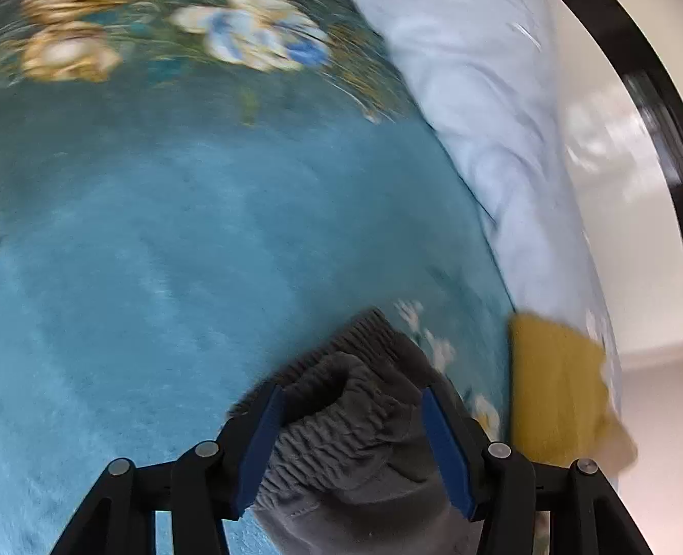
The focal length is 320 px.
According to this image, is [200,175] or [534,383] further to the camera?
[534,383]

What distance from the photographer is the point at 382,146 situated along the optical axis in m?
0.325

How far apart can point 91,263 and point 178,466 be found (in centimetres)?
13.8

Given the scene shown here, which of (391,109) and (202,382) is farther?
(391,109)

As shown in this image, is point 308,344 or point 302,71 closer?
point 308,344

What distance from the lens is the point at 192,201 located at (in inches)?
7.26

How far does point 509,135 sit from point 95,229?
49.0cm

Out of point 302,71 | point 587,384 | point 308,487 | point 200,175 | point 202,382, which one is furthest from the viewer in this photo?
point 587,384

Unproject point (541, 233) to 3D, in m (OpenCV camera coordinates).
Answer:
(0.292, -0.071, 0.392)

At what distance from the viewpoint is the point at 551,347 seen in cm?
36.3

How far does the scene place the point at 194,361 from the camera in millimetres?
158

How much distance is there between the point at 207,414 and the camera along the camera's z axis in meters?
0.152

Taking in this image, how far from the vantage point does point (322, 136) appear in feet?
0.899

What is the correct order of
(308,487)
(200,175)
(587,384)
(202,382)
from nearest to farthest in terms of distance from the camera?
(308,487)
(202,382)
(200,175)
(587,384)

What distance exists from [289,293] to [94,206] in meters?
0.143

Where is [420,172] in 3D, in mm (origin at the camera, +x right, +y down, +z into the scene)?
(94, -128, 355)

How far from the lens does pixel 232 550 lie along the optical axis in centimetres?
12.6

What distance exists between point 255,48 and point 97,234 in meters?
0.253

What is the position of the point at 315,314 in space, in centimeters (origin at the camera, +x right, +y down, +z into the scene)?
(-1.8, 2.5, 21.6)

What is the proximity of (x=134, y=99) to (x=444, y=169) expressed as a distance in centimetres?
36.8

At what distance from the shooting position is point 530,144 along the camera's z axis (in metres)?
0.407

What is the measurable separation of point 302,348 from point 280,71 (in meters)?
0.272

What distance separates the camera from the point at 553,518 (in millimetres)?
50
